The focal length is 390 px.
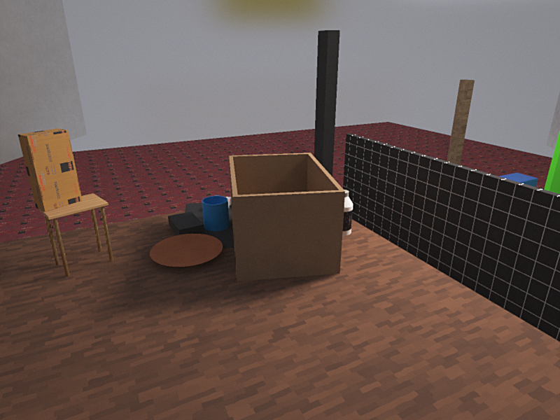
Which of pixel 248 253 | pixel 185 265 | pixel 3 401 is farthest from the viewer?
pixel 185 265

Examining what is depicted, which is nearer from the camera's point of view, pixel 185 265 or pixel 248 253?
pixel 248 253

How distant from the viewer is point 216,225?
1.228 metres

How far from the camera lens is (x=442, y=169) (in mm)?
1199

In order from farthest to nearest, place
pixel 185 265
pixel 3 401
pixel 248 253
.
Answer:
pixel 185 265 > pixel 248 253 > pixel 3 401

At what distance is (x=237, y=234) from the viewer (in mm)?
919

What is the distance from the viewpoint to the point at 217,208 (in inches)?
47.54

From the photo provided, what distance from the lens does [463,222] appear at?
3.814 ft

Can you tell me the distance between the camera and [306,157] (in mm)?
1259

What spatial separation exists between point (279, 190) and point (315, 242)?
37.1cm

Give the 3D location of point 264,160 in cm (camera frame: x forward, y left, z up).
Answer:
(124.2, 5.0, 15.6)

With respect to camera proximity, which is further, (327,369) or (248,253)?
(248,253)

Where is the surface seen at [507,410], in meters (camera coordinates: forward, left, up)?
(0.619, -0.356, -0.315)

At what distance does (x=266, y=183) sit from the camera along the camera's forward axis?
1272 mm

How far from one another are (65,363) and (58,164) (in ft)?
1.546

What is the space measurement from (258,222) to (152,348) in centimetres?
34.4

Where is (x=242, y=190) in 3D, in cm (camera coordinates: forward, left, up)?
(126.9, 12.1, 6.2)

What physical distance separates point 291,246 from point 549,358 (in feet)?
1.810

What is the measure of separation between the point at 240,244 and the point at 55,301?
1.421ft

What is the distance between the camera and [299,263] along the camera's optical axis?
971 millimetres

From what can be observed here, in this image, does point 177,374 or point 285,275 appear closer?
point 177,374

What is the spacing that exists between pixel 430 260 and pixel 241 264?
69.3 centimetres

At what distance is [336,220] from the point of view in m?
0.941
